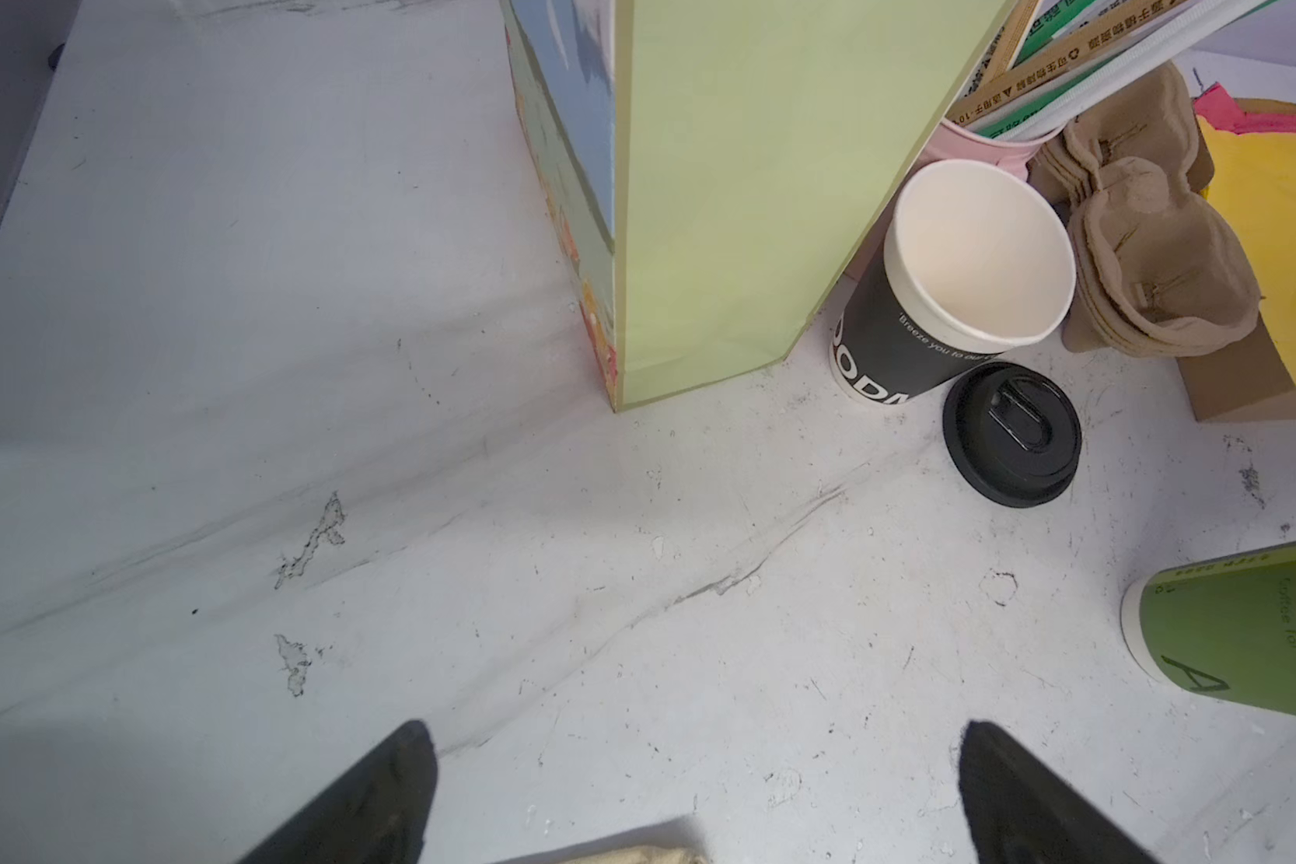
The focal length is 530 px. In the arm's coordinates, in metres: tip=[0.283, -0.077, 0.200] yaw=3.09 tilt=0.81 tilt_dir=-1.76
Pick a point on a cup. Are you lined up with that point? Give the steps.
Cup: pixel (969, 285)
Going straight down, the gripper lands at: (646, 689)
Offset right in the picture ≈ 0.161 m
Offset up in the picture ≈ 0.185 m
Picture right, in the arm's axes = (cos(yaw), sin(yaw)) = (cos(3.09), sin(3.09)) = (-0.999, 0.052)
Picture up, in the arm's axes = (-sin(yaw), cos(yaw)) = (-0.052, -0.999)
Move = offset right × picture right + offset up × picture up = 0.161 × (-0.999, 0.052) + 0.185 × (-0.052, -0.999) = (-0.170, -0.176) m
Target = tip + move = (0.283, -0.077) + (-0.170, -0.176) = (0.113, -0.253) m
Distance to move = √((-0.170)² + (-0.176)²) = 0.245 m
Lined up (within 0.02 m)? 0.245 ≥ 0.02, so no
